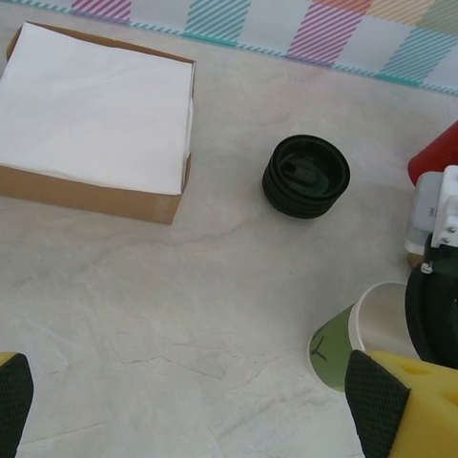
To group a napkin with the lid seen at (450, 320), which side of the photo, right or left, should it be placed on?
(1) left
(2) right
2
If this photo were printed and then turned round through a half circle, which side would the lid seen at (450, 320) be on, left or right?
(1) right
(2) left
2
